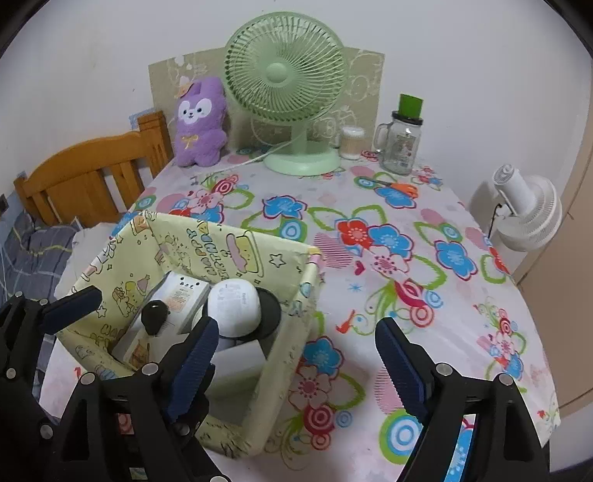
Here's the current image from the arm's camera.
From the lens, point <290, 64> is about 12 in away.
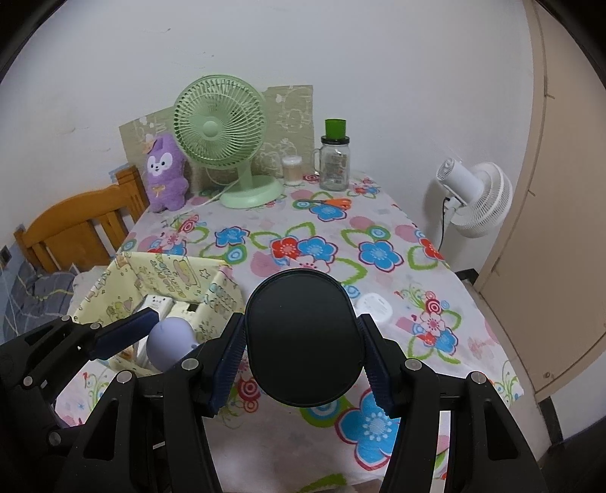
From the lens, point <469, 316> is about 11 in away.
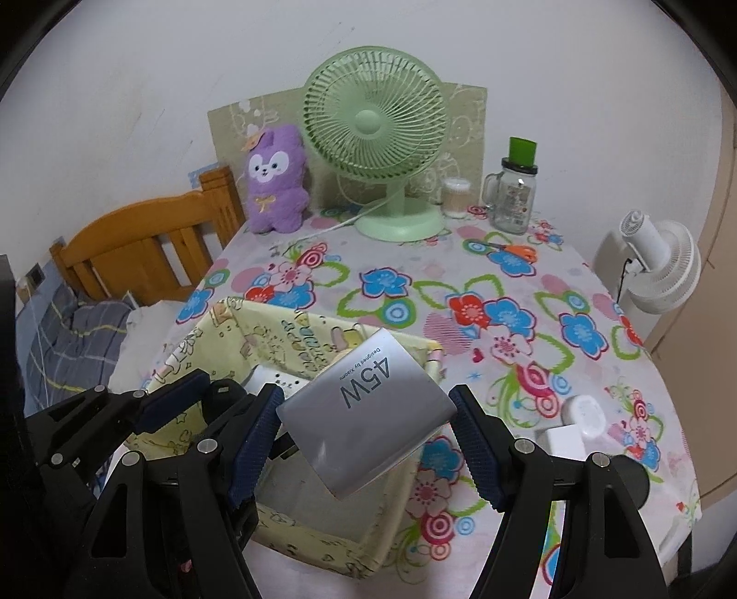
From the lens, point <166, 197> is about 22 in away.
